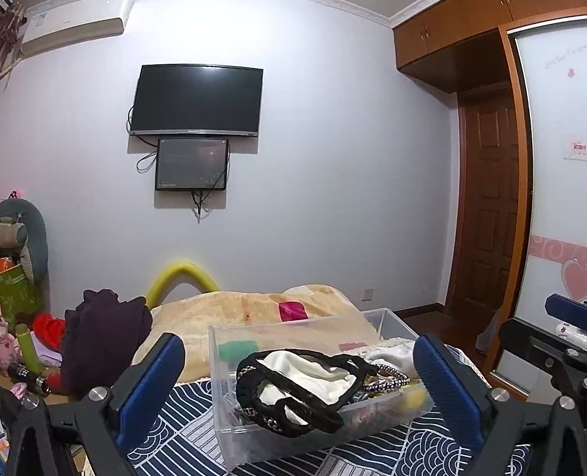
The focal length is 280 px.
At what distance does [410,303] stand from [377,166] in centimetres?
118.8

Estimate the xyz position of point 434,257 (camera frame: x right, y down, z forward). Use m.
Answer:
(1.219, 0.153, 2.180)

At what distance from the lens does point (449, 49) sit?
4.270 feet

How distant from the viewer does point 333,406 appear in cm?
20.0

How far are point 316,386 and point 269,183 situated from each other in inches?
58.12

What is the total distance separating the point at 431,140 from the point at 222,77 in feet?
5.494

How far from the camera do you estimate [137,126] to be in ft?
4.117

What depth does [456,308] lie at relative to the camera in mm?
2067

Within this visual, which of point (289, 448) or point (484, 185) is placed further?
point (484, 185)

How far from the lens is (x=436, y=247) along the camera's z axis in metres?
2.174

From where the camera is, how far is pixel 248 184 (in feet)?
5.178

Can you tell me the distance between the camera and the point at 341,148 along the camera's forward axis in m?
1.742

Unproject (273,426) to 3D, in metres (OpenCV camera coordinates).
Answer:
(-0.016, 0.135, 0.166)

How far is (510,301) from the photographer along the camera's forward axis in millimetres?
1050

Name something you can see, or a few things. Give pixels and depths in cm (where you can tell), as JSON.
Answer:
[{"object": "beige blanket", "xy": [254, 313], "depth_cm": 80.2}, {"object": "clear plastic bin", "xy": [299, 439]}, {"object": "dark purple garment", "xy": [103, 335], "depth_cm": 58.5}]

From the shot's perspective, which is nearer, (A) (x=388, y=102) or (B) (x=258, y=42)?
(B) (x=258, y=42)

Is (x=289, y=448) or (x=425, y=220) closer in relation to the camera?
(x=289, y=448)

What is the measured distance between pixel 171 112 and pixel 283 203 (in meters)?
0.861
